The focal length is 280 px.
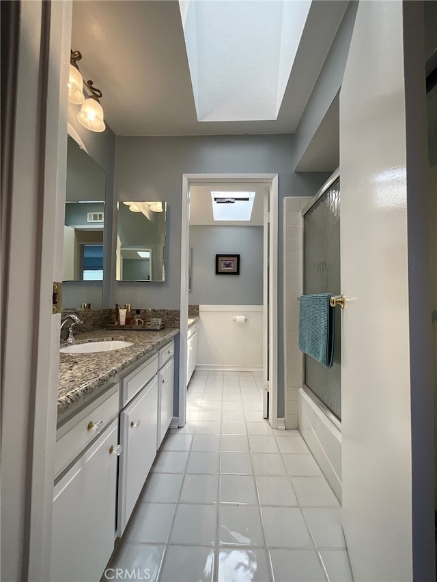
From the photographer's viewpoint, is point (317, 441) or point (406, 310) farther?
point (317, 441)

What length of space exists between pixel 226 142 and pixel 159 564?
2.60m

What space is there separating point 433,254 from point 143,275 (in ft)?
6.27

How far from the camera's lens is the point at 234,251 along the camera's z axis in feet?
14.6

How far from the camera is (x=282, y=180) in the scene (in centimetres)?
230

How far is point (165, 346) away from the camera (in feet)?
6.07

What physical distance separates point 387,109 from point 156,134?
6.66 ft

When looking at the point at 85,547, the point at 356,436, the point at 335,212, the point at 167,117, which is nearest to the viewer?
the point at 85,547

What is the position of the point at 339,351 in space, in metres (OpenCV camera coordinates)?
(0.71, 0.35, 1.62)

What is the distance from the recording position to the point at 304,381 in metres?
2.22

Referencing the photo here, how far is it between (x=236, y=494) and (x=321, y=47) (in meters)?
2.39

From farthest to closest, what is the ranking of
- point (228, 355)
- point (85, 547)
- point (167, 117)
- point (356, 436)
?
point (228, 355) > point (167, 117) > point (356, 436) > point (85, 547)

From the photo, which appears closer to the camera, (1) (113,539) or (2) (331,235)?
(1) (113,539)

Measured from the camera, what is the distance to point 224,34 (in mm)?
1871

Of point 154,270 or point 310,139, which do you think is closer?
point 310,139

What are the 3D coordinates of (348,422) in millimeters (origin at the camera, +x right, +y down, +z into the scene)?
(486, 490, 1034)

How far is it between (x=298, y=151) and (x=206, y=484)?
2.34m

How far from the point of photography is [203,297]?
173 inches

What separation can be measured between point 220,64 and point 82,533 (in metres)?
2.63

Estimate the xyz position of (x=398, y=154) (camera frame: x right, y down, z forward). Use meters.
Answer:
(0.42, -0.32, 0.65)

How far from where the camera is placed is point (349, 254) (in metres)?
1.02

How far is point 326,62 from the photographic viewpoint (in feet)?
5.02

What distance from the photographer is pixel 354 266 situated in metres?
0.97
